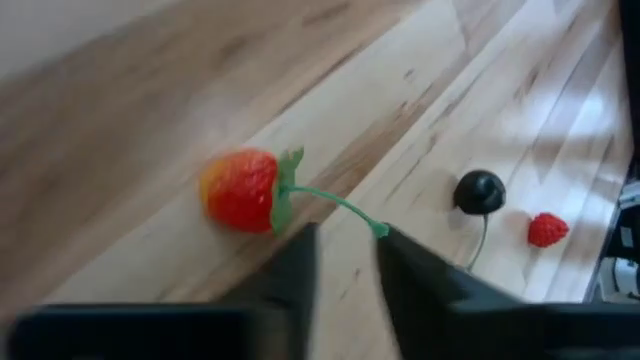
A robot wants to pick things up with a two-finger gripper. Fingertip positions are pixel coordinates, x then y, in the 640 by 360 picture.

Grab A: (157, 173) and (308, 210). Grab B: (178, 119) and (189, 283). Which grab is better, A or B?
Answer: A

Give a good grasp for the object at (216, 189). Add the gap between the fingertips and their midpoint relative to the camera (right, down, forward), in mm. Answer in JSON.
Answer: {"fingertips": [[171, 216], [288, 181]], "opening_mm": 39, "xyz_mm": [-27, 4, 101]}

